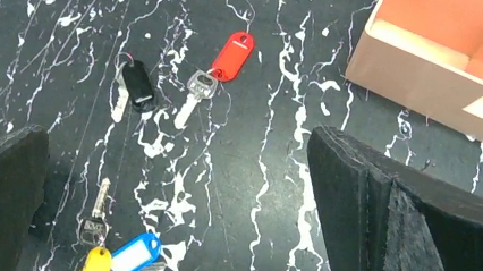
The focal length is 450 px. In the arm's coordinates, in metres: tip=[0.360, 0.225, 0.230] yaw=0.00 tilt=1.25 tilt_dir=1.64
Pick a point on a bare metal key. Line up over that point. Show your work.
Bare metal key: at (202, 85)
Where the gripper would land: (236, 201)
Gap right in the picture: about -0.025 m
Gap up in the picture: about 0.095 m
Picture right, in the arm's axes = (cos(yaw), sin(yaw)) = (cos(0.00), sin(0.00)) = (1.000, 0.000)
Picture up, in the arm's axes = (-sin(yaw), cos(yaw)) = (0.000, 1.000)
Move = gap right * picture right + gap up * picture up = -0.025 * (1.000, 0.000) + 0.095 * (0.000, 1.000) = (-0.025, 0.095) m
Goal = tip + move = (0.360, 0.225) + (-0.025, 0.095) = (0.335, 0.320) m
Distance to move = sqrt((-0.025)^2 + 0.095^2) = 0.098 m
Lined up before the move (within 0.02 m)? 0.098 >= 0.02, so no
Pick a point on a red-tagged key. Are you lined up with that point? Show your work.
Red-tagged key: at (237, 50)
Where the gripper would land: (236, 201)
Gap right in the picture: about 0.006 m
Gap up in the picture: about 0.124 m
Picture right, in the arm's axes = (cos(yaw), sin(yaw)) = (cos(0.00), sin(0.00)) = (1.000, 0.000)
Picture up, in the arm's axes = (-sin(yaw), cos(yaw)) = (0.000, 1.000)
Move = gap right * picture right + gap up * picture up = 0.006 * (1.000, 0.000) + 0.124 * (0.000, 1.000) = (0.006, 0.124) m
Goal = tip + move = (0.360, 0.225) + (0.006, 0.124) = (0.366, 0.349) m
Distance to move = sqrt(0.006^2 + 0.124^2) = 0.124 m
Lined up (within 0.02 m)? 0.124 >= 0.02, so no
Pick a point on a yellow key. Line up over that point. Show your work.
Yellow key: at (99, 263)
Where the gripper would land: (236, 201)
Gap right in the picture: about -0.105 m
Gap up in the picture: about -0.044 m
Picture right, in the arm's axes = (cos(yaw), sin(yaw)) = (cos(0.00), sin(0.00)) = (1.000, 0.000)
Picture up, in the arm's axes = (-sin(yaw), cos(yaw)) = (0.000, 1.000)
Move = gap right * picture right + gap up * picture up = -0.105 * (1.000, 0.000) + (-0.044) * (0.000, 1.000) = (-0.105, -0.044) m
Goal = tip + move = (0.360, 0.225) + (-0.105, -0.044) = (0.255, 0.181) m
Distance to move = sqrt((-0.105)^2 + (-0.044)^2) = 0.114 m
Lined up before the move (within 0.02 m)? 0.114 >= 0.02, so no
